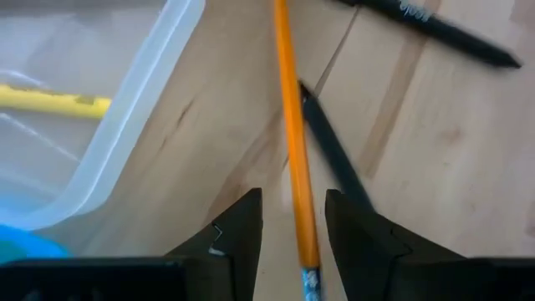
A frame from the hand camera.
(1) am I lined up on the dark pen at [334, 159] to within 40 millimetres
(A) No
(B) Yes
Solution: B
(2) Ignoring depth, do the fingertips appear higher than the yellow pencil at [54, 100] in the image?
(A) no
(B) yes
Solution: A
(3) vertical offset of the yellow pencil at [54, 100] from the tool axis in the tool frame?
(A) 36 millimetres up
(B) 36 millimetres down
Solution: A
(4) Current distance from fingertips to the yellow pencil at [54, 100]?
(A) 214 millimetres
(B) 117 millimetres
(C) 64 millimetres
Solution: B
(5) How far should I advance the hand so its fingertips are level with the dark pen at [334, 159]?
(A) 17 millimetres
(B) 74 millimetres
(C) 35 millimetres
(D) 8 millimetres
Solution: C
